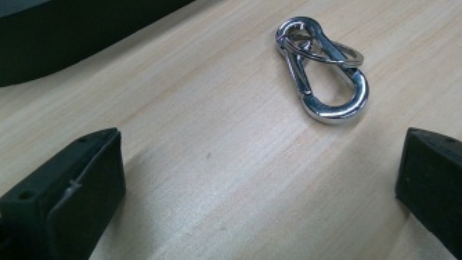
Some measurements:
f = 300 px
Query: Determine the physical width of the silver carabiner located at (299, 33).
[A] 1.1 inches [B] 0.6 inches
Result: A
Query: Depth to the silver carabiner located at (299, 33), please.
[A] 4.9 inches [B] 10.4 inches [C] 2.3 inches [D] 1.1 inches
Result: A
